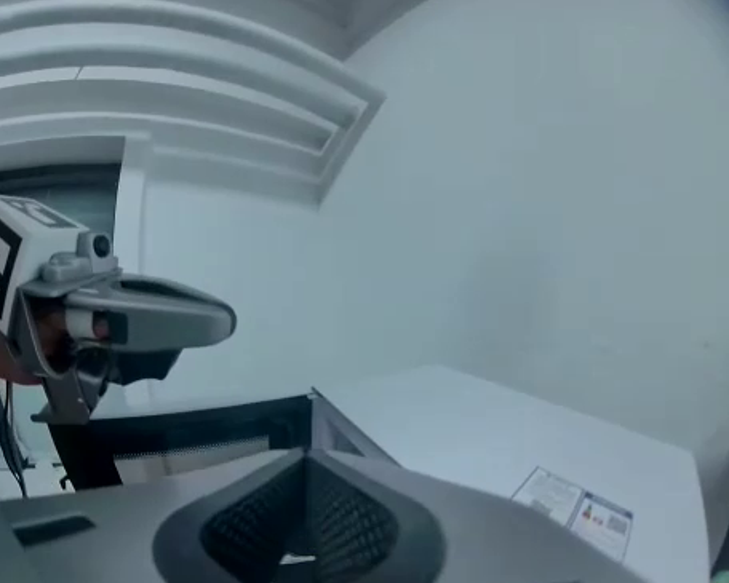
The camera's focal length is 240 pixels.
point (307, 200) behind the door seen at (195, 425) (depth) = 44 in
deeper of point (521, 409) and point (270, 233) = point (270, 233)
farther from lens, point (426, 257) or point (478, 400) = point (426, 257)
farther target (point (402, 356), point (491, 419)) = point (402, 356)
straight-line distance the door seen at (195, 425) to point (521, 409) = 16 in
distance from point (402, 356) to point (478, 400) = 25 in
Distance (point (307, 200), point (426, 257)) = 31 in
